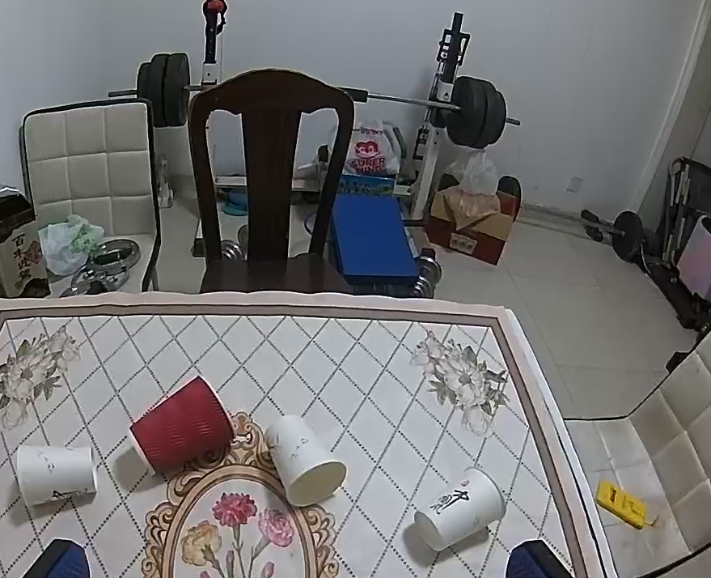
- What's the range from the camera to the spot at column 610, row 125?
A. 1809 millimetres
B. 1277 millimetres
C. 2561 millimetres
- C. 2561 millimetres
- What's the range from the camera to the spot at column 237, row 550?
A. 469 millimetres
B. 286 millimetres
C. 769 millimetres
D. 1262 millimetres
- A. 469 millimetres
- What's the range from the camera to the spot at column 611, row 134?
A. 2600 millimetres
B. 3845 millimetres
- A. 2600 millimetres
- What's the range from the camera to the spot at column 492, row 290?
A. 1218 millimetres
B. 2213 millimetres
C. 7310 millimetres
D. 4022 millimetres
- B. 2213 millimetres
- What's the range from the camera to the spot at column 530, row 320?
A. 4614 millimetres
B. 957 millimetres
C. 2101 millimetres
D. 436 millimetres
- C. 2101 millimetres
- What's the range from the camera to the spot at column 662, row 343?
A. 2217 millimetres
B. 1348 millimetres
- A. 2217 millimetres
